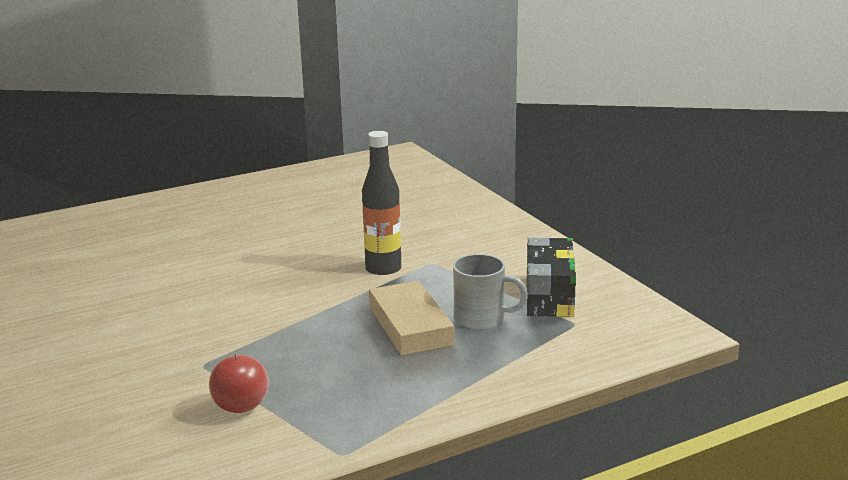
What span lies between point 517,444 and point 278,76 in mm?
2946

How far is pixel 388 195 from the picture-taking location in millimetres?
1675

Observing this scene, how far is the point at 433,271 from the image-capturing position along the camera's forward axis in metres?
1.737

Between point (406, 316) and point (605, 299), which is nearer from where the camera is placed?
point (406, 316)

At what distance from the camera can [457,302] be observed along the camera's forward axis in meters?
1.563

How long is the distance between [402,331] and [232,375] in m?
0.265

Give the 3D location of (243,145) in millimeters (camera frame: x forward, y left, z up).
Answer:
(4398, 746, 390)

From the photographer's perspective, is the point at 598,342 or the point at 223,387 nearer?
the point at 223,387

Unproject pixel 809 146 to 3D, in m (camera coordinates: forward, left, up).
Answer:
(4.247, -1.538, 0.373)

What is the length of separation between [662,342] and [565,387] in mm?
189

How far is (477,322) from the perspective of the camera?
155.6 centimetres

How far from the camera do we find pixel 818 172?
3.986 m

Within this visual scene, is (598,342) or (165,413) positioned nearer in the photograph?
(165,413)

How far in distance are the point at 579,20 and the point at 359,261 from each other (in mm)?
3144

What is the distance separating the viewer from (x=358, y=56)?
9.297 feet

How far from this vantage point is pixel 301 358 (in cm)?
149.4

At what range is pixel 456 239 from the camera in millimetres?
1851
